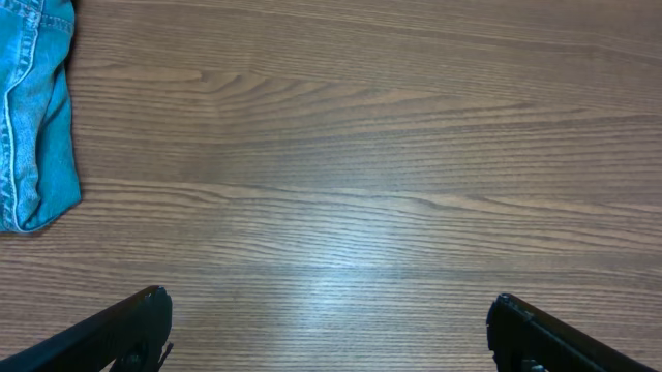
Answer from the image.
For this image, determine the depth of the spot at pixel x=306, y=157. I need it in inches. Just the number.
12.7

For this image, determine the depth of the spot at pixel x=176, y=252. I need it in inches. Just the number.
10.9

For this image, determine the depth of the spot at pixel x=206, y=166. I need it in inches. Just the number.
12.0

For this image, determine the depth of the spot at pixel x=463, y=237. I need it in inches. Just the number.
12.5

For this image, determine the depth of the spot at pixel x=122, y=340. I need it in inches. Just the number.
2.9

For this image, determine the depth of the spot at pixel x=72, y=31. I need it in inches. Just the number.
12.6

